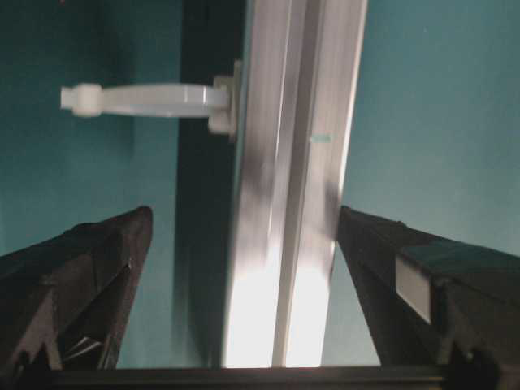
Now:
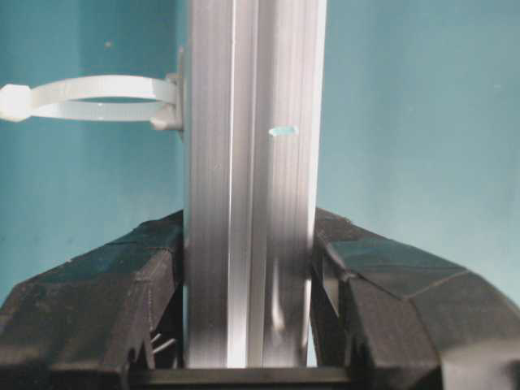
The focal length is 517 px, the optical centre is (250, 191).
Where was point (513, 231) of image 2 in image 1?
out of view
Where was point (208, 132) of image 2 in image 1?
moved
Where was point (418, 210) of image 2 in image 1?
out of view
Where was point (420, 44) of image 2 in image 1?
out of view
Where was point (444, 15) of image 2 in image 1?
out of view
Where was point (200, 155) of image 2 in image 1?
moved
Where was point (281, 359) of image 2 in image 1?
out of view
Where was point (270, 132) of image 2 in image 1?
moved
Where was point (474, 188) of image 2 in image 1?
out of view
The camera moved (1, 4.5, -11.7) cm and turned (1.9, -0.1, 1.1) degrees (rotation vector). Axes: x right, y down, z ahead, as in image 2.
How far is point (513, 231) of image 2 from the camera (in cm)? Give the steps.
Match in image 1: out of view, so can't triangulate
Depth by eye ≈ 32.1 cm
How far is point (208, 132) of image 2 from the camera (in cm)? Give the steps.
Match in image 1: it moved, so can't triangulate
Depth by eye ≈ 11.3 cm
